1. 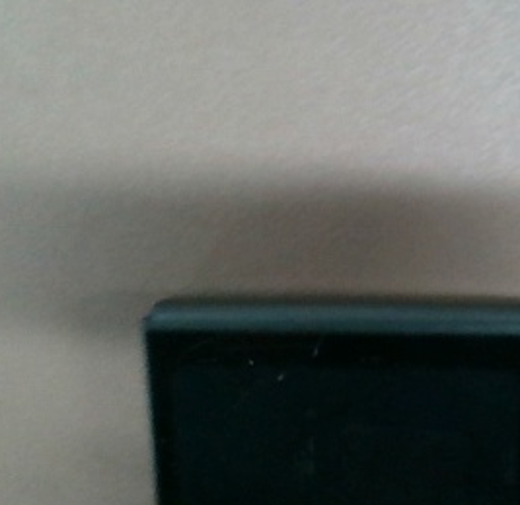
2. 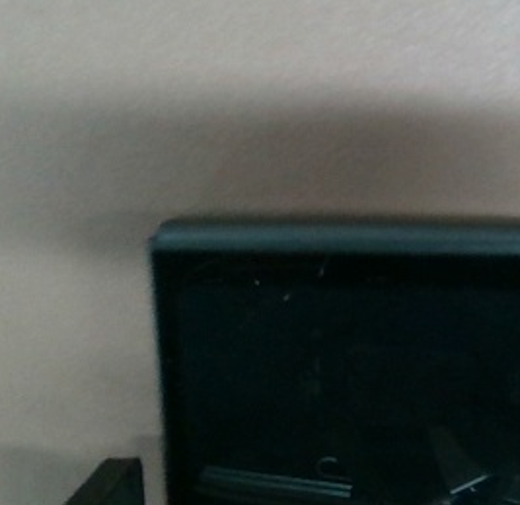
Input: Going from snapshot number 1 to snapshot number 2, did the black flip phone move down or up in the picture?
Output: up
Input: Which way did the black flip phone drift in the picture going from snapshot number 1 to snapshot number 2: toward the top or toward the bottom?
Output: toward the top
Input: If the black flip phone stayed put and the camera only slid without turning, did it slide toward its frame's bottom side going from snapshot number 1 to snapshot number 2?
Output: yes
